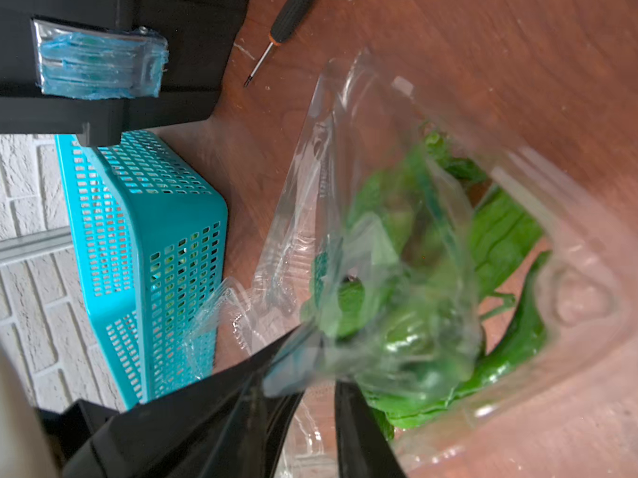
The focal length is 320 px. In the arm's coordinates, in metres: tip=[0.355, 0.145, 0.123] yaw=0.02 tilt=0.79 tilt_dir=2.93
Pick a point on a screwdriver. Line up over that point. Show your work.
Screwdriver: pixel (299, 1)
Where the gripper would land: (458, 269)
Error right in the image ≈ -0.109 m
Error up in the image ≈ 0.136 m
Image right, in the arm's axes = (cos(yaw), sin(yaw)) = (cos(0.02), sin(0.02)) = (1.000, 0.020)
Image up, in the arm's axes = (-sin(yaw), cos(yaw)) = (-0.020, 1.000)
Move = error right * image right + error up * image up = -0.109 * (1.000, 0.020) + 0.136 * (-0.020, 1.000) = (-0.112, 0.134) m
New position = tip + move = (0.355, 0.145) + (-0.112, 0.134) = (0.243, 0.279) m
Distance to move = sqrt((-0.112)^2 + 0.134^2) = 0.175 m
Already lined up (within 0.02 m)? 0.175 >= 0.02, so no
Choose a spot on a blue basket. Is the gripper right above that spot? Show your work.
Blue basket: pixel (148, 217)
Where the gripper would land: (458, 269)
Error right in the image ≈ -0.208 m
Error up in the image ≈ -0.001 m
Image right, in the arm's axes = (cos(yaw), sin(yaw)) = (cos(0.02), sin(0.02)) = (1.000, 0.020)
Image up, in the arm's axes = (-sin(yaw), cos(yaw)) = (-0.020, 1.000)
Move = error right * image right + error up * image up = -0.208 * (1.000, 0.020) + (-0.001) * (-0.020, 1.000) = (-0.208, -0.005) m
New position = tip + move = (0.355, 0.145) + (-0.208, -0.005) = (0.147, 0.140) m
Distance to move = sqrt((-0.208)^2 + (-0.005)^2) = 0.208 m
Lined up (within 0.02 m)? 0.208 >= 0.02, so no
